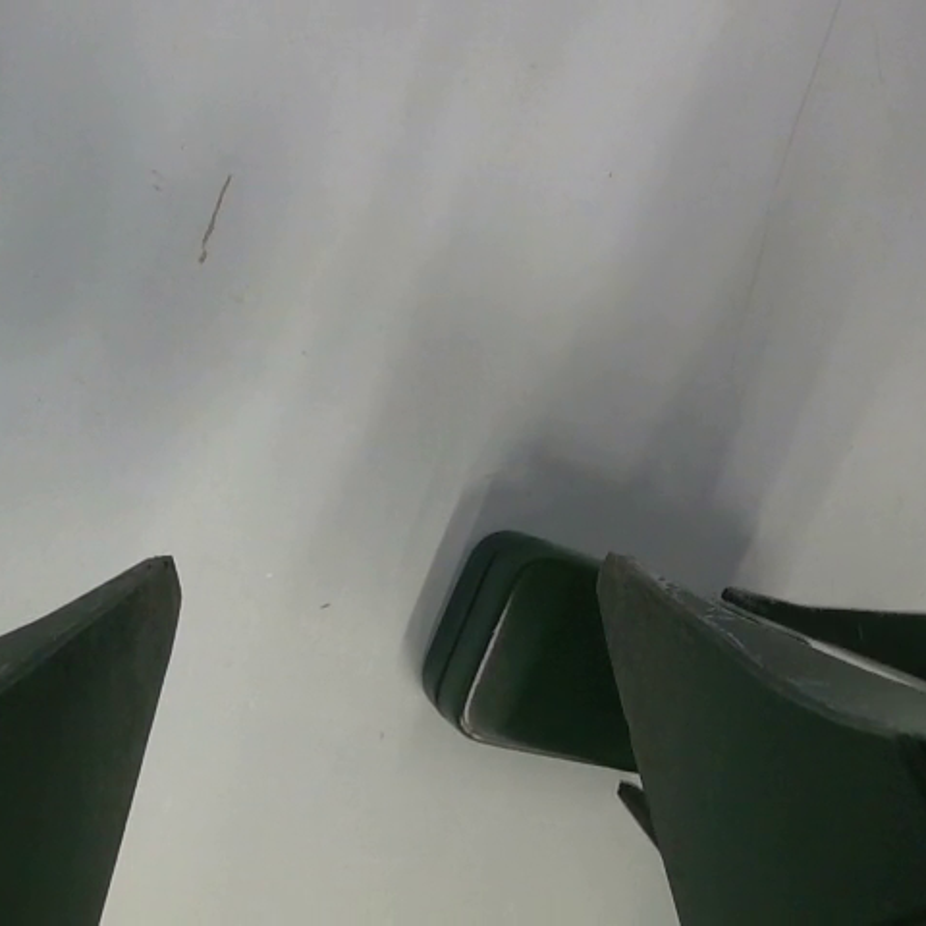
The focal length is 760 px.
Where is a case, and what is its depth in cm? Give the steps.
Position in the image: (533, 656)
Endpoints: (522, 751), (561, 546)
Size in pixels = sqrt((561 - 522)^2 + (751 - 546)^2) = 209 px
Actual size ≈ 7.1 cm
Distance from the camera = focal length * actual size / size in pixels = 760 * 7.1 / 209 = 25.8 cm
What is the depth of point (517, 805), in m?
0.296
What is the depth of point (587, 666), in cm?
25.5
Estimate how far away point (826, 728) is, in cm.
7.2
